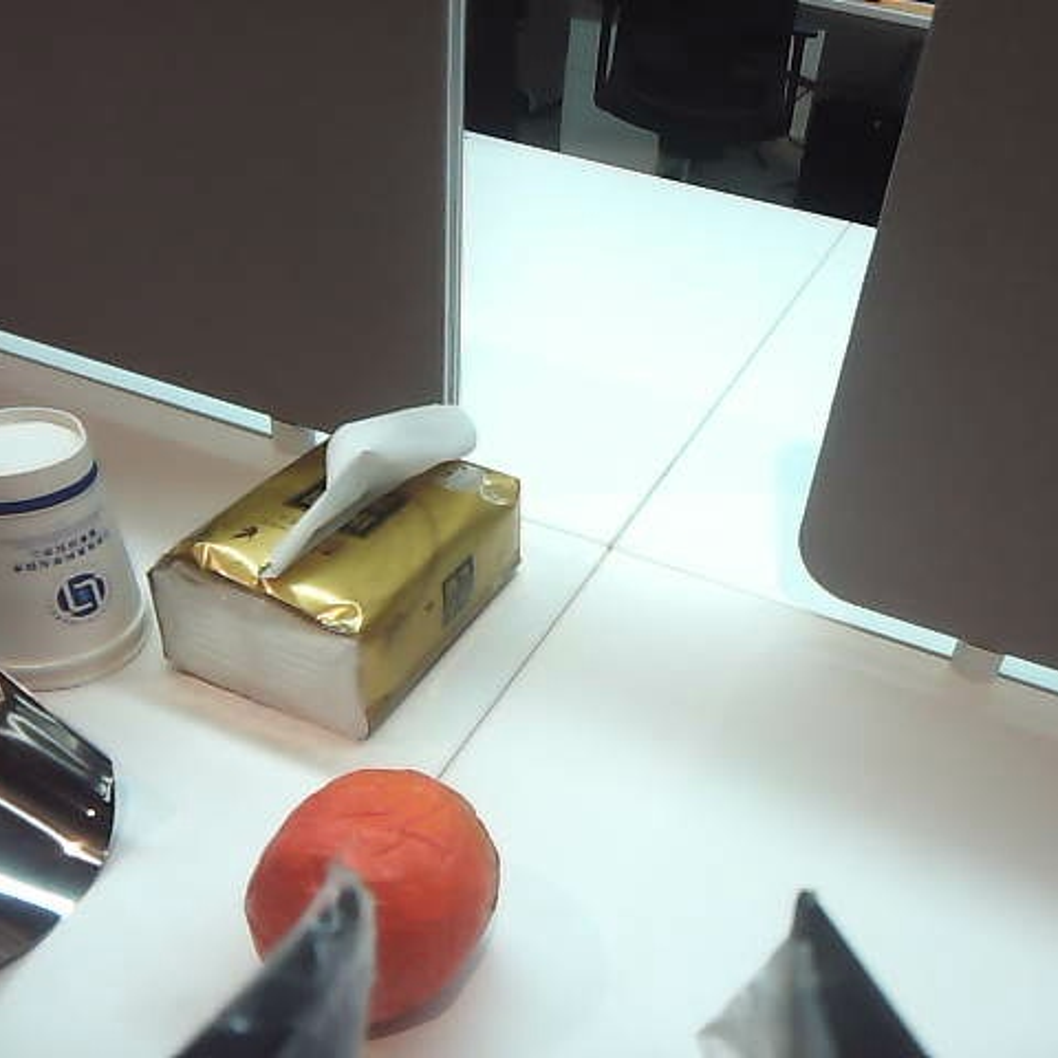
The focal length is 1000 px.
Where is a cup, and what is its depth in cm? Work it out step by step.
Position in the image: (47, 600)
Endpoints: (19, 408), (59, 685)
Size in pixels = √((59 - 19)² + (685 - 408)²) = 280 px
Physical size ≈ 11.3 cm
Distance = focal length · physical size / size in pixels = 1000 · 11.3 / 280 = 40.4 cm
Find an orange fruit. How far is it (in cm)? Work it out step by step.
Position in the image: (400, 827)
Endpoints: (283, 825), (475, 946)
Size in pixels = √((475 - 283)² + (946 - 825)²) = 227 px
Physical size ≈ 6.8 cm
Distance = focal length · physical size / size in pixels = 1000 · 6.8 / 227 = 30.0 cm
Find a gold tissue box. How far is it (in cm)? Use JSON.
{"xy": [327, 640], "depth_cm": 38.9}
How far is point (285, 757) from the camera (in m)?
0.40
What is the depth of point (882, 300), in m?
0.42
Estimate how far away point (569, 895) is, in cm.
36.6
